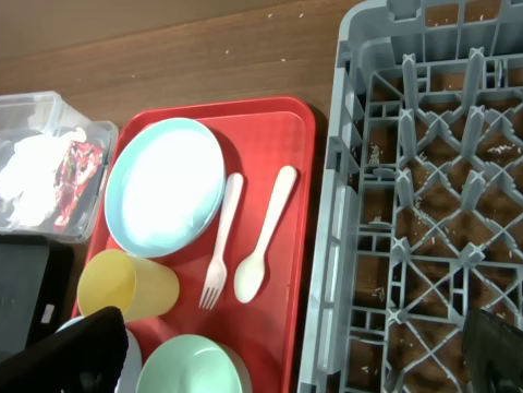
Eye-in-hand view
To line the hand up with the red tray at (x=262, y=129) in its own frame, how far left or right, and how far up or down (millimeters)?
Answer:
Left: 42 millimeters, down: 36 millimeters.
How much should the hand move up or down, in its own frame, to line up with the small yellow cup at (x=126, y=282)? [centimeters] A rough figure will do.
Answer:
Down: 16 centimeters.
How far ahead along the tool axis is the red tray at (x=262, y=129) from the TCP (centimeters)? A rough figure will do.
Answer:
36 centimeters.
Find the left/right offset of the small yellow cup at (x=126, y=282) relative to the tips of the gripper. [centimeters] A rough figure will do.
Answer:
Left: 17 centimeters.
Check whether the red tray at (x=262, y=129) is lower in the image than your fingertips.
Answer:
No.
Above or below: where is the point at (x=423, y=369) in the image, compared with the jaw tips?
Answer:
Below.
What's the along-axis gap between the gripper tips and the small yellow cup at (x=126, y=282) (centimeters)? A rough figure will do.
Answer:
22 centimeters.
